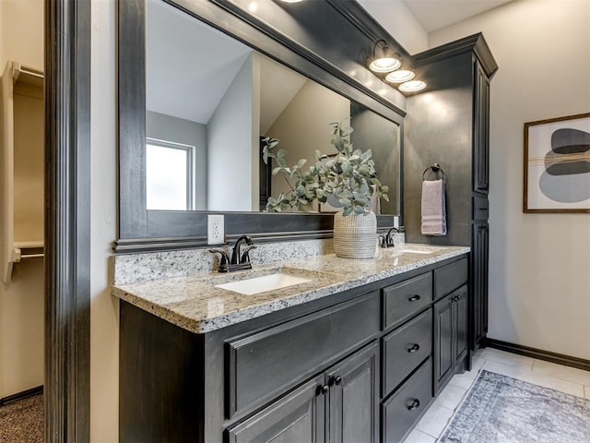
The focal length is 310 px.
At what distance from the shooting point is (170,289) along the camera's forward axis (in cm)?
98

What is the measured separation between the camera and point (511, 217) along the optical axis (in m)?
2.66

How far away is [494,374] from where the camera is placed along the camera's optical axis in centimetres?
231

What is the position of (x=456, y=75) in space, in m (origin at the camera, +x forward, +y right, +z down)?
(2.40, 1.24, -1.12)

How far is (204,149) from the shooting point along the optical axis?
135cm

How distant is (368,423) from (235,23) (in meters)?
1.74

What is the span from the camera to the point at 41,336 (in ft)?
6.19

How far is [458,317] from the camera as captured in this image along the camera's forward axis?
212cm

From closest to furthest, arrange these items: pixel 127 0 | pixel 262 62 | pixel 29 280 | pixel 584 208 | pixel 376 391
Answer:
pixel 127 0 → pixel 376 391 → pixel 262 62 → pixel 29 280 → pixel 584 208

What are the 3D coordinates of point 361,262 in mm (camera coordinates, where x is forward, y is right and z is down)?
(1591, 339, 208)

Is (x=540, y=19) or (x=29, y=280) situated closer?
(x=29, y=280)

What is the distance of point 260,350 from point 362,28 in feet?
7.21

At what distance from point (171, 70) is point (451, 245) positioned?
7.17ft

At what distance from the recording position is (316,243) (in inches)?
72.2

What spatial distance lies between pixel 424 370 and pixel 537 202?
180cm

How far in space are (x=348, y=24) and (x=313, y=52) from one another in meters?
0.48

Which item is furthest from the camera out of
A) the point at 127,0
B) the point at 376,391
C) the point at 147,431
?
the point at 376,391

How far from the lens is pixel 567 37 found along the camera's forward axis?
2.42 m

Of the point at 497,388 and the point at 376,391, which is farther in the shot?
the point at 497,388

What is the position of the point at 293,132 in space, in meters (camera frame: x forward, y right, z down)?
(1.82, -0.01, -0.52)

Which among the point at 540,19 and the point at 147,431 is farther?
the point at 540,19

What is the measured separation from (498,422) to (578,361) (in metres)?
1.22

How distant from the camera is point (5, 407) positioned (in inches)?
68.8
